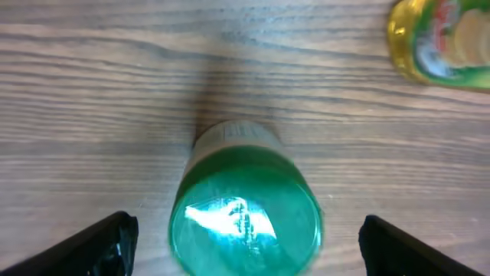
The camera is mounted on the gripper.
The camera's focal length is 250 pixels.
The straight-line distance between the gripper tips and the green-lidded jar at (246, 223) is 0.6 centimetres.
